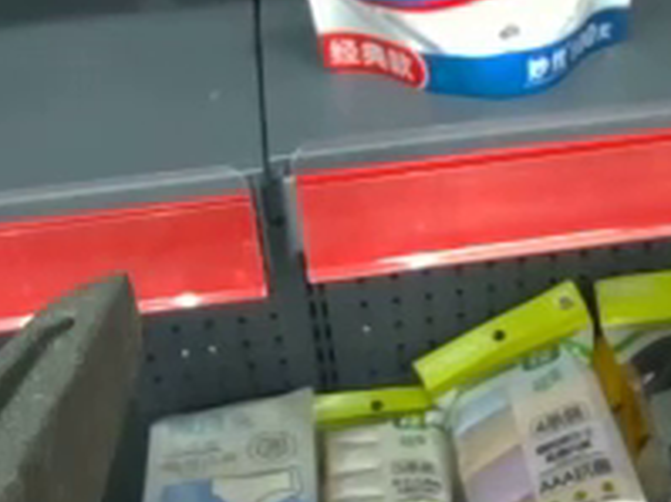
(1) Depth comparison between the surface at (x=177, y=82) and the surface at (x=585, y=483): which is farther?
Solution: surface at (x=585, y=483)
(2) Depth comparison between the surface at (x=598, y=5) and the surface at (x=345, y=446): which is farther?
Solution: surface at (x=345, y=446)
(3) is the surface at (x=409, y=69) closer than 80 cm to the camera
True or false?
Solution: True
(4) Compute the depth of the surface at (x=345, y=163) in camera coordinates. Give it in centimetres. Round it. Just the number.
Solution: 41
